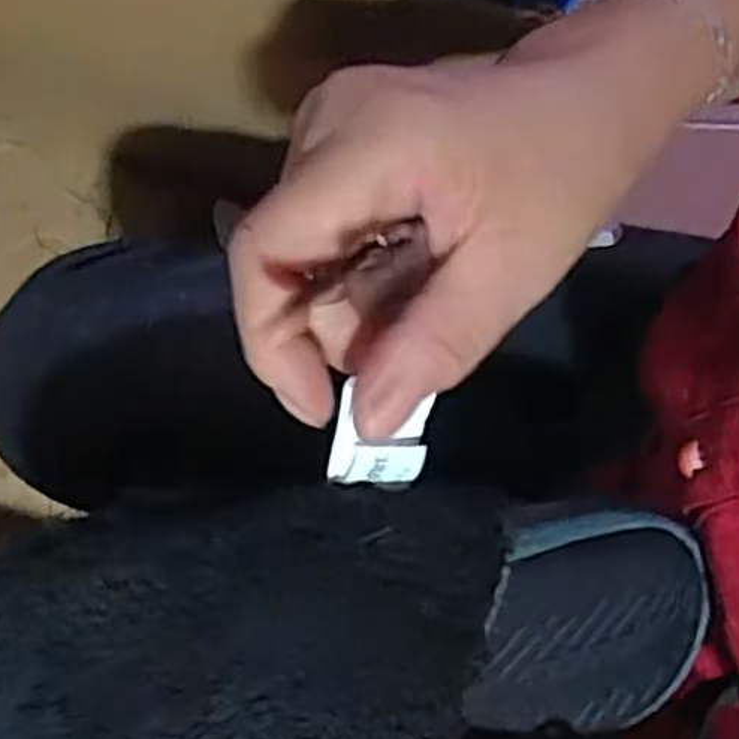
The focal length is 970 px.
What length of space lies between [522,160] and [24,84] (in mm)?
639

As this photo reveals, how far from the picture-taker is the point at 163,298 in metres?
0.35

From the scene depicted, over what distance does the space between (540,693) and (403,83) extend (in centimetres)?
16.8

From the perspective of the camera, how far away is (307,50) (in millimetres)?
601

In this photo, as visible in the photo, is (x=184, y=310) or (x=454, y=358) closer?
(x=454, y=358)

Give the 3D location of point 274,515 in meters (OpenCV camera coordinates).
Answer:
(-0.022, 0.034, 0.223)

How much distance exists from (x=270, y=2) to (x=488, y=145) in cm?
40.5

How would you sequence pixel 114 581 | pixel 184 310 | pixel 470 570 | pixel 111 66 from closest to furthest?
pixel 114 581 < pixel 470 570 < pixel 184 310 < pixel 111 66

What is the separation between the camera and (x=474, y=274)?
0.21m

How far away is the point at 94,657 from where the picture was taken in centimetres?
20.9

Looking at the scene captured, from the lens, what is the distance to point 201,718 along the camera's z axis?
0.731 feet

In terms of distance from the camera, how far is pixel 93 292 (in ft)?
1.17

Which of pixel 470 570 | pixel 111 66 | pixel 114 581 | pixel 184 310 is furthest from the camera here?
pixel 111 66

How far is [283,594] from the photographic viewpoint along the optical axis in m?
0.22

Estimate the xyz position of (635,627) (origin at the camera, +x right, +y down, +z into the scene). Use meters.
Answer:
(0.074, 0.072, 0.278)

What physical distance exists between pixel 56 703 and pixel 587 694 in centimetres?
14.6

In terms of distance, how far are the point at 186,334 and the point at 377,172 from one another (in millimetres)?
175

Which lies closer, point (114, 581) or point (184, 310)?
point (114, 581)

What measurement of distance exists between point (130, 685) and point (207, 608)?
26 millimetres

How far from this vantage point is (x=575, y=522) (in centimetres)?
26.7

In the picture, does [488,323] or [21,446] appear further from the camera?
[21,446]

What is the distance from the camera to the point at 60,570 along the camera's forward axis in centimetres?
20.9

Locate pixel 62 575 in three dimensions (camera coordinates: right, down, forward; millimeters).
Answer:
(-67, 45, 208)
